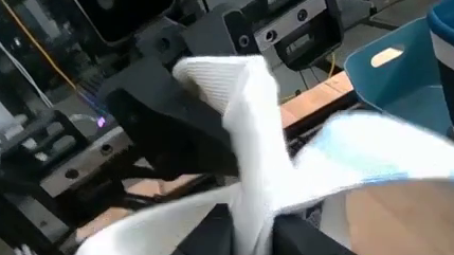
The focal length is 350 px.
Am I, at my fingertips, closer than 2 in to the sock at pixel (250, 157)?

Yes

